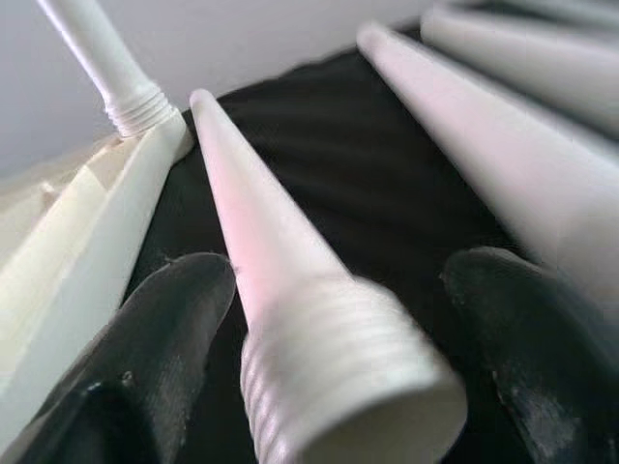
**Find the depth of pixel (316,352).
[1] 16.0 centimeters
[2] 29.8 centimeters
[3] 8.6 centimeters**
3

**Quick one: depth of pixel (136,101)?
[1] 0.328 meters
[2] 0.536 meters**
1

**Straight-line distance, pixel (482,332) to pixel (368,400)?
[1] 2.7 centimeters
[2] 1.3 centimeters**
1

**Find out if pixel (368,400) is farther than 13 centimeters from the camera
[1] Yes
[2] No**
2

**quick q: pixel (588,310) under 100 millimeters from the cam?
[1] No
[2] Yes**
2

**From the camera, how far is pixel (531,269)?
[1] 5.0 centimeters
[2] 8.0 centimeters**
2

